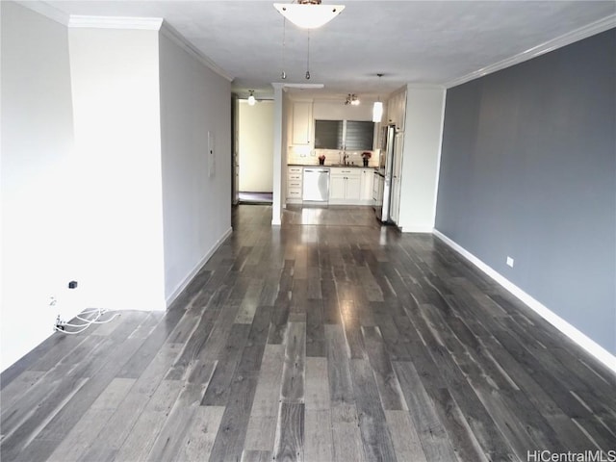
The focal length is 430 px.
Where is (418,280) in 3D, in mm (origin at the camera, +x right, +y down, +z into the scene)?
(1240, 558, 4789)

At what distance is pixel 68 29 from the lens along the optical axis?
11.0 feet

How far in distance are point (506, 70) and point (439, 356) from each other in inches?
134

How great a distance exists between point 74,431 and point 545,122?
4349 millimetres

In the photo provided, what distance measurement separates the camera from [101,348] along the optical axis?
3.09 meters

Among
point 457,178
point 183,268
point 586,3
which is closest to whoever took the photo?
point 586,3

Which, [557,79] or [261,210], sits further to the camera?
[261,210]

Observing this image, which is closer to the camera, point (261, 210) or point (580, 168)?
point (580, 168)

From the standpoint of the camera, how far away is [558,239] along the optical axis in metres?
3.66

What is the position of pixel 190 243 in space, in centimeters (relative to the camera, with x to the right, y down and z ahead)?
(-127, 13, 457)

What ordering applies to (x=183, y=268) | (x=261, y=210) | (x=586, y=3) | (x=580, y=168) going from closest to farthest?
1. (x=586, y=3)
2. (x=580, y=168)
3. (x=183, y=268)
4. (x=261, y=210)

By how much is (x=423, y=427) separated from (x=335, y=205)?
26.3ft

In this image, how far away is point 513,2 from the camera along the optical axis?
277cm

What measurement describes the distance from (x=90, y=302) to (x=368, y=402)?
2.65 metres

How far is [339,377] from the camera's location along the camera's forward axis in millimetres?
2797

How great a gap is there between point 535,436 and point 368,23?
2967 mm

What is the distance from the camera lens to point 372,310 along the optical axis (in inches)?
154

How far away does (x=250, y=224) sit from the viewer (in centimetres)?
765

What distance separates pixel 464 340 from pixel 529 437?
1131 millimetres

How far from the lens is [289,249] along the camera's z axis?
6.00 m

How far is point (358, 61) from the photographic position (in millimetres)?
4820

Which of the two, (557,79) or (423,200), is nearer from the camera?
(557,79)

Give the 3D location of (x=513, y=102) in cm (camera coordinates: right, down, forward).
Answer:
(222, -139, 459)
